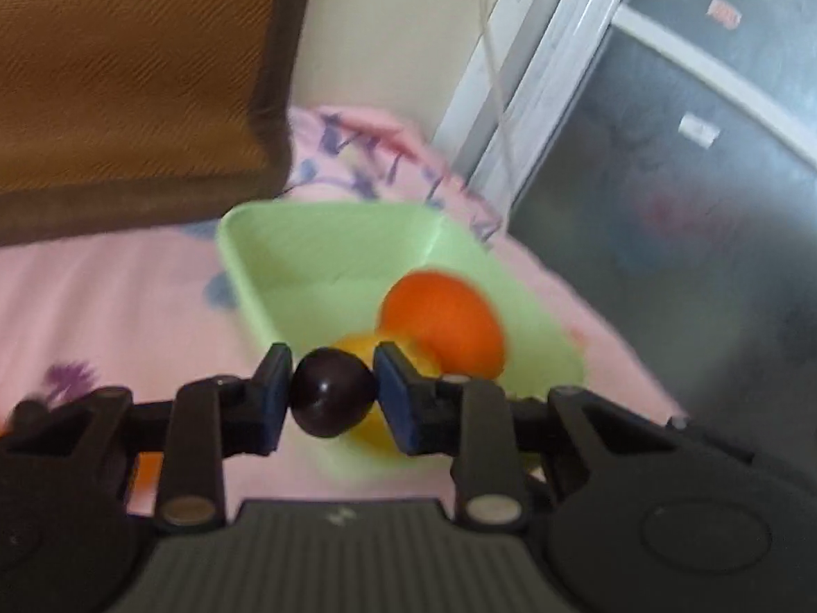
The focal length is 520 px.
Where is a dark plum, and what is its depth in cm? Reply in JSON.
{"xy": [332, 400], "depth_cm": 13.1}
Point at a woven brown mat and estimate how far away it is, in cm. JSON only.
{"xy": [51, 1], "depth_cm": 26.3}
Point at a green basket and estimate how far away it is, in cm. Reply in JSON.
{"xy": [329, 244], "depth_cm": 31.3}
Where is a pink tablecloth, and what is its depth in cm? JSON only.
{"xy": [86, 300], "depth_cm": 24.8}
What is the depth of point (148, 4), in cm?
30.2
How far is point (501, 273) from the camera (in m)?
0.311
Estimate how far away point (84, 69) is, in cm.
30.4
